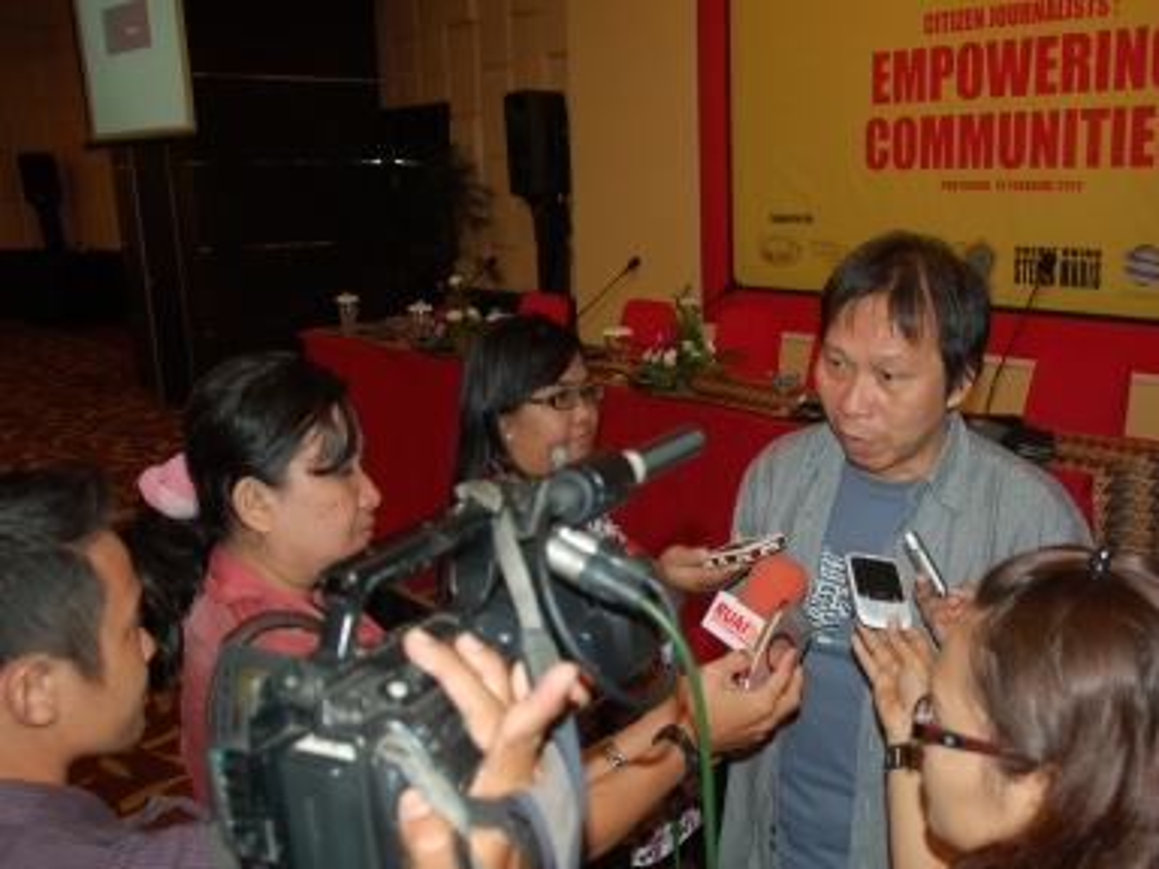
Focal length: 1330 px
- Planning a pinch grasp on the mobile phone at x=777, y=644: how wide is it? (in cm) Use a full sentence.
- To fit around the mobile phone at x=777, y=644, the fingers should spread 4cm.
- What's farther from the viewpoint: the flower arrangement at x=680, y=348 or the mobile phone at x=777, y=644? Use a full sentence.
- Ranking the flower arrangement at x=680, y=348 and the mobile phone at x=777, y=644 by depth, the farther comes out as the flower arrangement.
